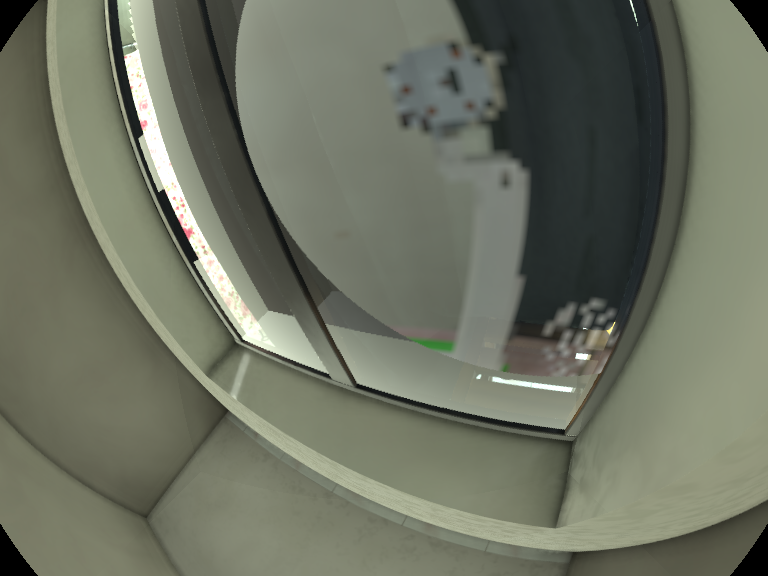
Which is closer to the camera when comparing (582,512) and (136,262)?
(582,512)

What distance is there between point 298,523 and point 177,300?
0.93m

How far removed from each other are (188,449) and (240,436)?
1.123 feet

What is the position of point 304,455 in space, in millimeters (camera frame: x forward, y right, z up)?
(462, -161, -340)

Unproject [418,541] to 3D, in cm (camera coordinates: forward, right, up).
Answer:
(61.2, 11.4, -83.5)

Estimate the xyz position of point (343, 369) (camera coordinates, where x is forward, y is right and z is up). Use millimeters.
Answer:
(323, -50, -101)

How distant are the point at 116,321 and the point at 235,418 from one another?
794mm

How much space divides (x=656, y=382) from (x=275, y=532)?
1217mm

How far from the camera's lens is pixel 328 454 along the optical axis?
0.28m

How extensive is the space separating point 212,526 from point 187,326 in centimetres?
108.5

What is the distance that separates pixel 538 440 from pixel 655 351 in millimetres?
190

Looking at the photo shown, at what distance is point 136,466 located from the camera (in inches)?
27.87

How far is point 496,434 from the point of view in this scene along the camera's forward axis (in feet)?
0.83

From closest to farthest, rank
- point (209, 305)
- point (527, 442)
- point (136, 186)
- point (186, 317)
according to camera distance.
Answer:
point (527, 442), point (136, 186), point (186, 317), point (209, 305)

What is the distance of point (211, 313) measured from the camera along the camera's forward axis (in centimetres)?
45.6

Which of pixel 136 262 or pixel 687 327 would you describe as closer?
pixel 687 327

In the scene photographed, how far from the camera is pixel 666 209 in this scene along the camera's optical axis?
7.5 cm

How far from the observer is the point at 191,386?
1056 millimetres

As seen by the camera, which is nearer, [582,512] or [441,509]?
[582,512]

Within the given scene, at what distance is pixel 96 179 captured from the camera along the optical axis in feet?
0.74

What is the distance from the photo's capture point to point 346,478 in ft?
1.33

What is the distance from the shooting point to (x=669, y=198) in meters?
0.07

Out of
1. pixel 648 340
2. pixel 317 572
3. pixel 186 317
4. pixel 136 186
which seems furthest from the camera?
pixel 317 572
